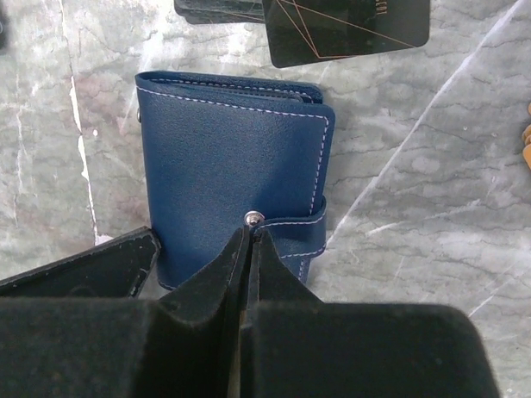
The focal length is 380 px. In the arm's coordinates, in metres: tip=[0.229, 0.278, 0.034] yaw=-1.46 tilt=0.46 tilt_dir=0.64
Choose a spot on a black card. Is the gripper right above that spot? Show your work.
Black card: at (332, 22)
Spot straight below the gripper: (259, 223)
Gap right in the image ≈ 0.024 m
Gap up in the image ≈ 0.077 m
Image right, in the arm's axes = (cos(yaw), sin(yaw)) = (cos(-1.46), sin(-1.46)) = (0.111, -0.994)
Image up, in the arm's axes = (-sin(yaw), cos(yaw)) = (0.994, 0.111)
Move = gap right × image right + gap up × image up = 0.024 × (0.111, -0.994) + 0.077 × (0.994, 0.111) = (0.079, -0.015) m
New position = tip + move = (0.229, 0.278) + (0.079, -0.015) = (0.308, 0.263) m
Distance to move = √(0.079² + (-0.015)²) = 0.080 m
Lined up (within 0.02 m)? 0.080 ≥ 0.02, so no
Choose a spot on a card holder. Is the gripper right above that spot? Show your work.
Card holder: at (236, 131)
Spot straight below the gripper: (259, 223)
Gap right in the image ≈ -0.009 m
Gap up in the image ≈ 0.039 m
Image right, in the arm's axes = (cos(yaw), sin(yaw)) = (cos(-1.46), sin(-1.46)) = (0.111, -0.994)
Image up, in the arm's axes = (-sin(yaw), cos(yaw)) = (0.994, 0.111)
Move = gap right × image right + gap up × image up = -0.009 × (0.111, -0.994) + 0.039 × (0.994, 0.111) = (0.038, 0.013) m
New position = tip + move = (0.229, 0.278) + (0.038, 0.013) = (0.267, 0.291) m
Distance to move = √(0.038² + 0.013²) = 0.040 m
Lined up (within 0.02 m)? 0.040 ≥ 0.02, so no
